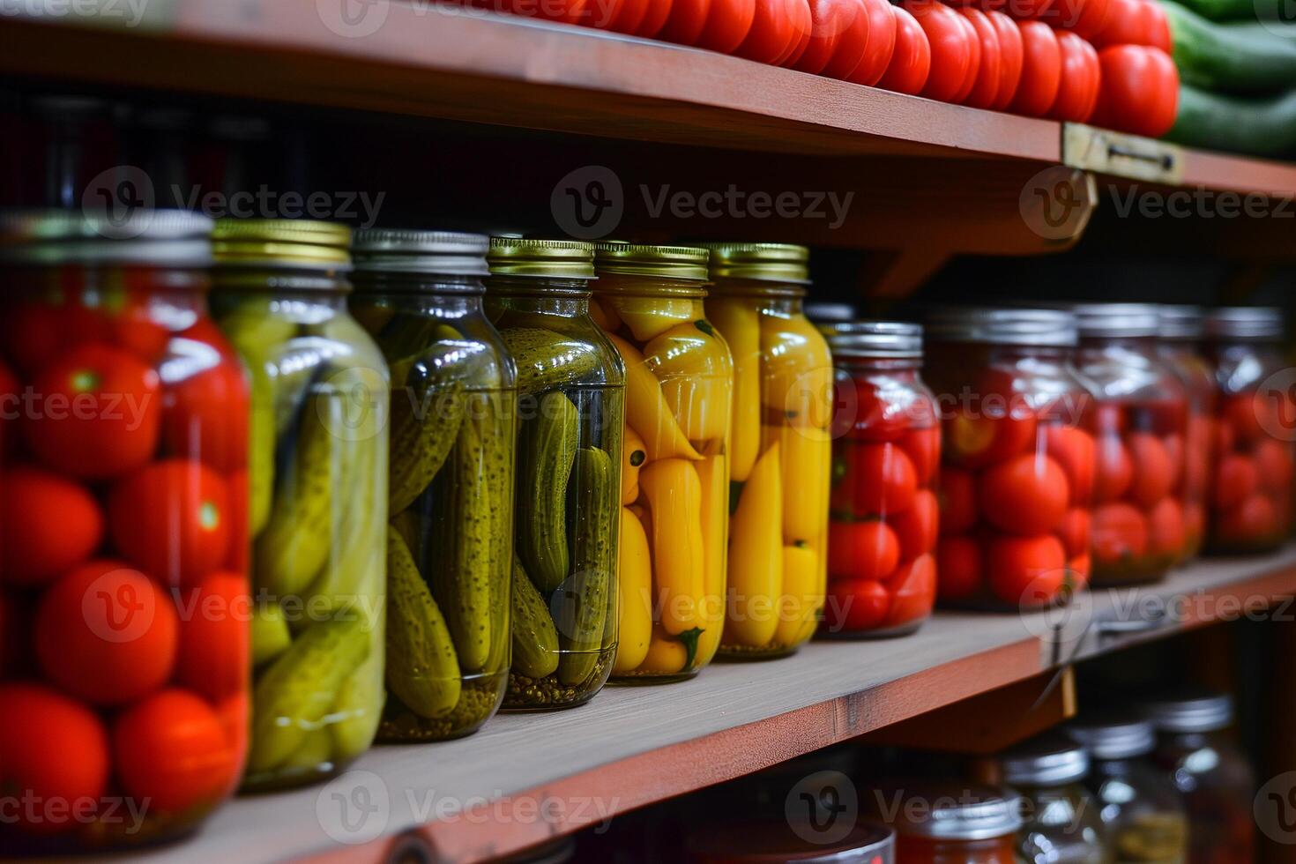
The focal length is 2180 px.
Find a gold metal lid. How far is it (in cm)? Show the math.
Position in the image: (281, 242)
Edge pixels: (212, 240), (350, 245)
Size in the image = sqrt((350 - 212)**2 + (245 - 240)**2) = 138 px
True size ~ 5.5 cm
Depth = focal length * true size / size in the image = 2180 * 5.5 / 138 = 86.9 cm
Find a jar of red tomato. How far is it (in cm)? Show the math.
Position in the image: (880, 482)
Edge pixels: (880, 635), (882, 322)
Size in the image = sqrt((882 - 880)**2 + (635 - 322)**2) = 313 px
True size ~ 17.9 cm
Depth = focal length * true size / size in the image = 2180 * 17.9 / 313 = 124.7 cm
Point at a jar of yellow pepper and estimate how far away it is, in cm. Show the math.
Position in the image: (667, 458)
Edge pixels: (659, 248), (675, 679)
Size in the image = sqrt((675 - 659)**2 + (679 - 248)**2) = 431 px
True size ~ 21.1 cm
Depth = focal length * true size / size in the image = 2180 * 21.1 / 431 = 106.7 cm
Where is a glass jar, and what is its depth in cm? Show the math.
Position in the image: (309, 495)
Edge pixels: (293, 223), (324, 775)
Size in the image = sqrt((324 - 293)**2 + (775 - 223)**2) = 553 px
True size ~ 21.8 cm
Depth = focal length * true size / size in the image = 2180 * 21.8 / 553 = 85.9 cm
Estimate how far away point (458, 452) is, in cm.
92.1
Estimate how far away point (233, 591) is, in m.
0.809
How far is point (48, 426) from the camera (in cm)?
77.2
